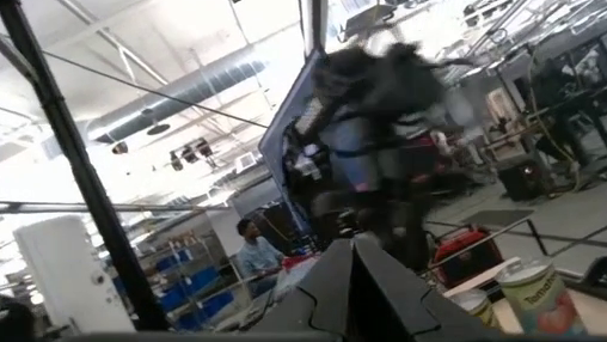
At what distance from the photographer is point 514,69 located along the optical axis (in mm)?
4847

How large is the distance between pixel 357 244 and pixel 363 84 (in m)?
0.378

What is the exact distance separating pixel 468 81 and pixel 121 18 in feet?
13.436

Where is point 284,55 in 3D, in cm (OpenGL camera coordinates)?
(-20.0, 126.6, -435.4)

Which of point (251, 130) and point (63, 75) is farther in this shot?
point (251, 130)

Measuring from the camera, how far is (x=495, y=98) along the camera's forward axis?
4932mm

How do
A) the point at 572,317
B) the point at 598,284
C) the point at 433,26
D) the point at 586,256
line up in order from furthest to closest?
the point at 433,26 → the point at 586,256 → the point at 598,284 → the point at 572,317

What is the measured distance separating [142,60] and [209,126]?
63.02 inches

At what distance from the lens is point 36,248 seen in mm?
4348

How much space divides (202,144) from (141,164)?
0.824 m

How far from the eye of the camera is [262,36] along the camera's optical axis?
4.250 m

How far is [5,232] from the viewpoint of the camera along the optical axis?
4.315m

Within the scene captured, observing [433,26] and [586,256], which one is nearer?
[586,256]

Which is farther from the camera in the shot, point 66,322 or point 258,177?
point 258,177

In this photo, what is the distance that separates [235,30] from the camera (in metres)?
3.998

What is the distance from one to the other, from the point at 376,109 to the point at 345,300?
0.366 m

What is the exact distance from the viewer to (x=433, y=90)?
41.1 cm

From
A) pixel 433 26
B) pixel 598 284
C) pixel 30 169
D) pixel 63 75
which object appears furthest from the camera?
pixel 433 26

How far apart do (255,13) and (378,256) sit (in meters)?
4.038

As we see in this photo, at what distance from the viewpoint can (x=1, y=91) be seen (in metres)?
3.280

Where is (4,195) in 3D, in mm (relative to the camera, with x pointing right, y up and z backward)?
(-3042, -254, -3990)

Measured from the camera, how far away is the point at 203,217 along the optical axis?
5.183m

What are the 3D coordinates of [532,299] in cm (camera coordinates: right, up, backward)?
(26.8, -15.0, -43.4)
